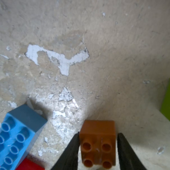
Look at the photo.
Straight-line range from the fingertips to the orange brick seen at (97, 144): 1.3 cm.
